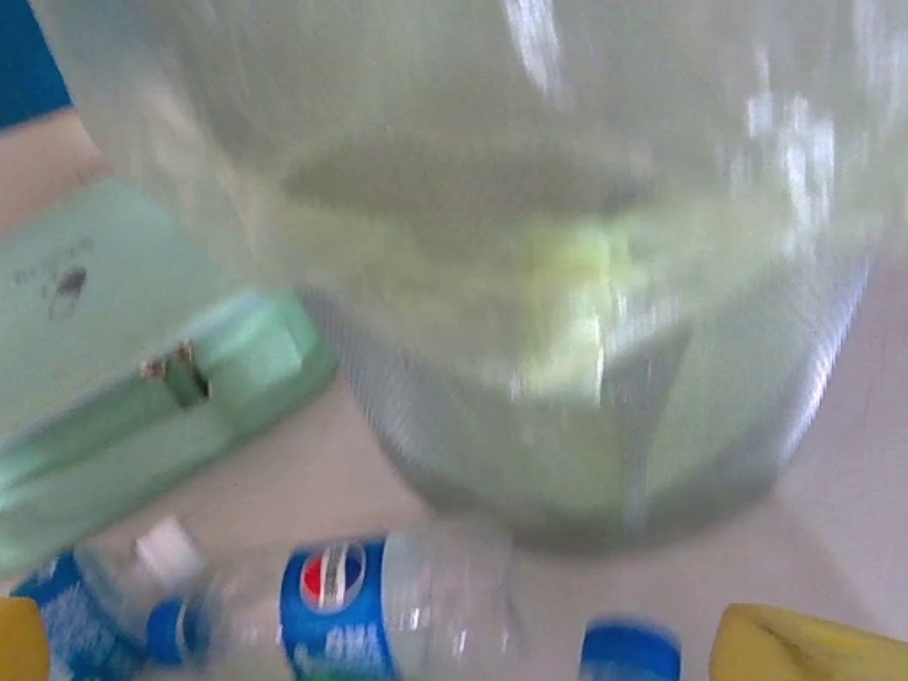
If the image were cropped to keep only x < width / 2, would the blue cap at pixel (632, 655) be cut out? yes
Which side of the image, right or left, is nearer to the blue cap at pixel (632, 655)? right
